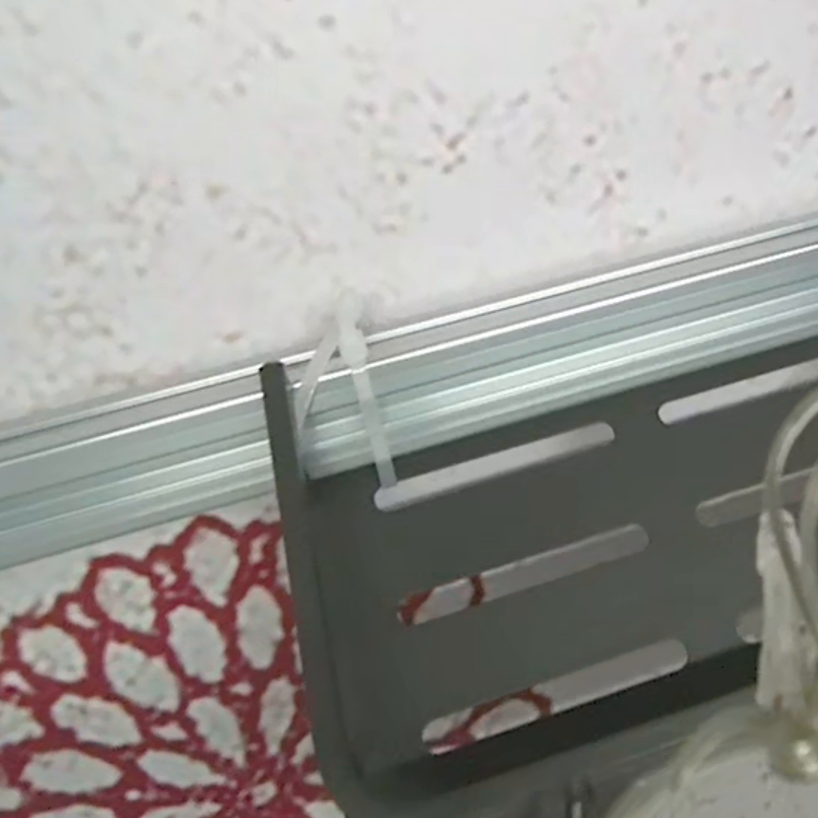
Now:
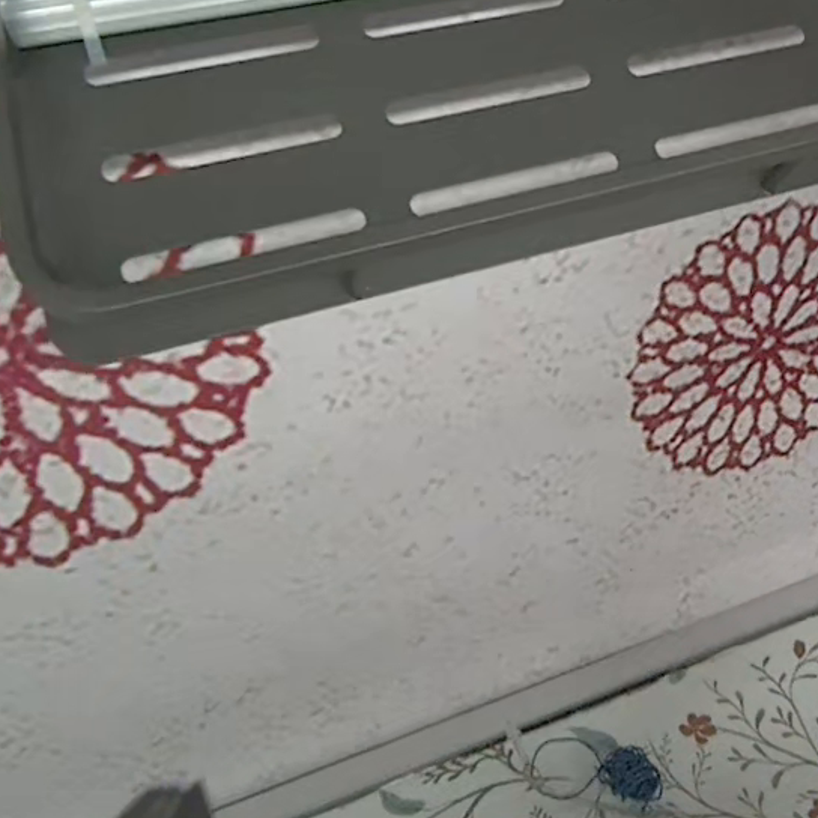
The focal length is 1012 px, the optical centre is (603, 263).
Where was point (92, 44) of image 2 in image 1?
[384, 467]
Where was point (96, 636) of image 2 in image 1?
out of view
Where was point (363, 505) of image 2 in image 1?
out of view
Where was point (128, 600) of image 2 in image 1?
out of view
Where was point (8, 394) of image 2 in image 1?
out of view
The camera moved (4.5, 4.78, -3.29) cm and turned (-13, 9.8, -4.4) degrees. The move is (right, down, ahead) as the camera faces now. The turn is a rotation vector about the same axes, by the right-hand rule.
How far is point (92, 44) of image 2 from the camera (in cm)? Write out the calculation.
Same point in image 1: (384, 467)
Lens distortion: small, but non-square pixels can throw off triangulation
Depth by eye ≈ 31.2 cm
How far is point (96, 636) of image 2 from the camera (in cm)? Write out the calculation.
Same point in image 1: out of view, so can't triangulate
Depth by eye ≈ 47.8 cm
